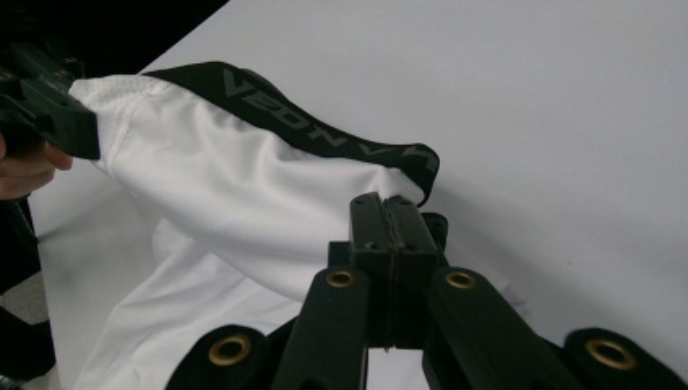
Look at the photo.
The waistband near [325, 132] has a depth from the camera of 16.6cm.
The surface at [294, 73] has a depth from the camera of 35.3cm.
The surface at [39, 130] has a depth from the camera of 15.2cm.
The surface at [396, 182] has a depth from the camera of 12.5cm.
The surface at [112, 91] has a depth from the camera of 14.4cm.
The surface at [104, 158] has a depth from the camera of 15.2cm.
